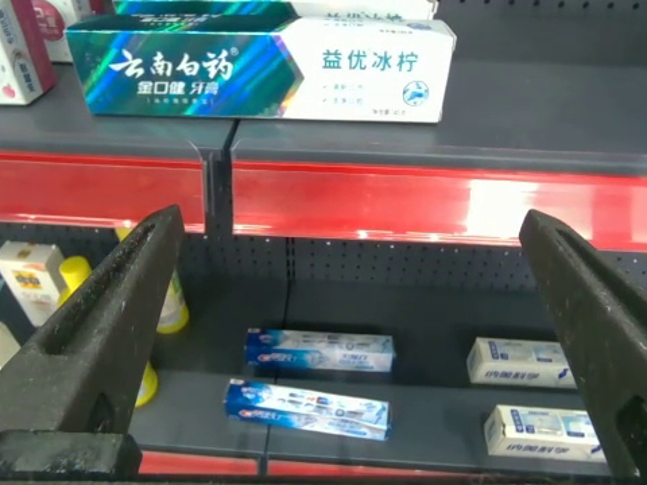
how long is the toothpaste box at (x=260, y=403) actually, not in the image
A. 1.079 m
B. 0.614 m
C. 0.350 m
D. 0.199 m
D.
